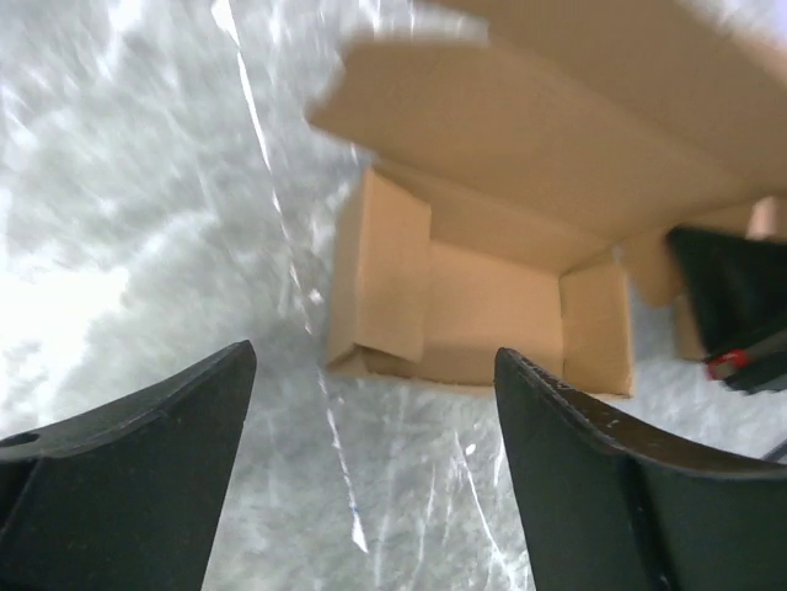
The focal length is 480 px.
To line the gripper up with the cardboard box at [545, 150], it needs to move 7.6 cm right.
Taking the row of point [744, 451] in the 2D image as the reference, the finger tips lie above it.
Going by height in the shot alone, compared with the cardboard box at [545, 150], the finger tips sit lower.
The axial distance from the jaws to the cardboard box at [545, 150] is 11.4 cm.
